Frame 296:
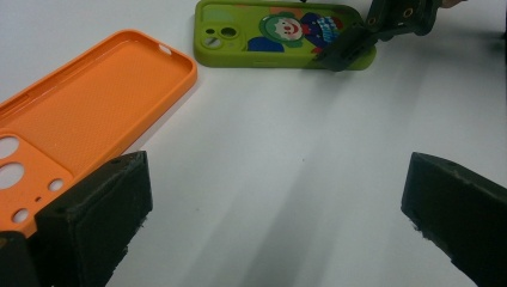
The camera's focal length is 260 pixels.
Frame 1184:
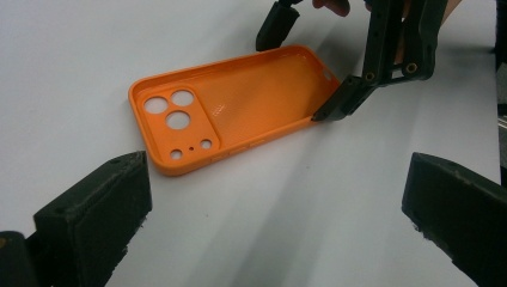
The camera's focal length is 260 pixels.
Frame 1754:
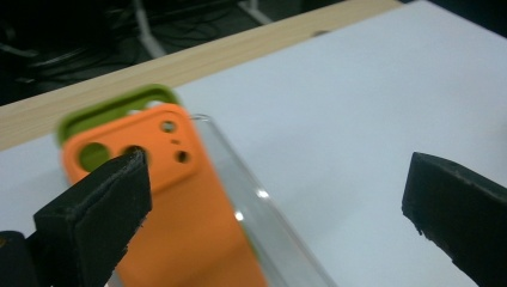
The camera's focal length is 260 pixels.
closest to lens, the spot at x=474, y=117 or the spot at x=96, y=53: The spot at x=474, y=117
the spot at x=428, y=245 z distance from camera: 216 mm
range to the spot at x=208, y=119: 285 mm
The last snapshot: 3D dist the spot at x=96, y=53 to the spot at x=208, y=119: 1399 mm
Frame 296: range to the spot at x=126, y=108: 171 mm
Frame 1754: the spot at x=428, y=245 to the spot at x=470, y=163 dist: 120 mm
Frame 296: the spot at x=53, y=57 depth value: 190 mm
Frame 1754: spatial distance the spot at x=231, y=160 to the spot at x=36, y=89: 1355 mm
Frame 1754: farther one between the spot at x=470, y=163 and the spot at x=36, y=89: The spot at x=36, y=89
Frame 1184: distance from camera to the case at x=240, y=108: 188 mm
